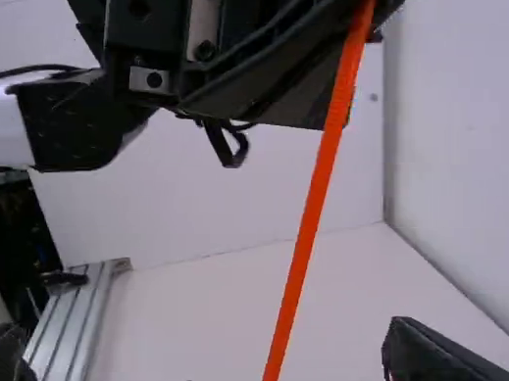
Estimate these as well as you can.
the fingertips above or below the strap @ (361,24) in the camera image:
Below.
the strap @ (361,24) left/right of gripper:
Right.
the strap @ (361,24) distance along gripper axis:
0.022 m.
